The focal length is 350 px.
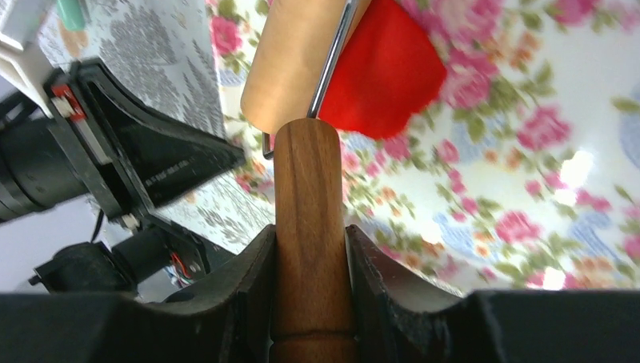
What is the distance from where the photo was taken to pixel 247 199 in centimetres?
32.2

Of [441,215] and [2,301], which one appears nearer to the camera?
[2,301]

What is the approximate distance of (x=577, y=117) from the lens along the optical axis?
14.3 centimetres

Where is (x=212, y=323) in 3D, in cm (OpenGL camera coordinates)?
(-1.8, -2.3, -5.5)

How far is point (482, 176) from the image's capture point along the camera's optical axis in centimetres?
17.7

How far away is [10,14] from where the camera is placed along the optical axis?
0.17 m

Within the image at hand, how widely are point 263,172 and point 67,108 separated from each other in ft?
0.46

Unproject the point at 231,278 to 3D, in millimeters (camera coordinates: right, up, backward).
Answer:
(-22, -25, -87)

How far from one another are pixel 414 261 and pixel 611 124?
4.98 inches

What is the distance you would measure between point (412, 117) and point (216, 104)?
0.17m

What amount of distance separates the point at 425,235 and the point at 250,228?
18.6 cm

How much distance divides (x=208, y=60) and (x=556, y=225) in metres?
0.26

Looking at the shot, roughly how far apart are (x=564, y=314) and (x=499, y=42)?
0.15 metres

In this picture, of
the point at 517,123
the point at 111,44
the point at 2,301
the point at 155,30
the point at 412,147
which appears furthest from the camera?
the point at 111,44

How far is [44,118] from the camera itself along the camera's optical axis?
206 mm

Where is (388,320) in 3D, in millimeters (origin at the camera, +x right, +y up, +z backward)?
(14, -28, -68)

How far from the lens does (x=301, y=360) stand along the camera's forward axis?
0.10 metres

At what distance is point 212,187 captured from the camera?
352mm

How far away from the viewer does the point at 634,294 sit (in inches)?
1.35

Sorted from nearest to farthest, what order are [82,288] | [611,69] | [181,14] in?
[611,69]
[181,14]
[82,288]

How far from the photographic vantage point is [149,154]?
0.24 m

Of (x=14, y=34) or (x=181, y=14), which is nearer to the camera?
(x=14, y=34)

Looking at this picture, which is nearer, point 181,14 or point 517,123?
point 517,123
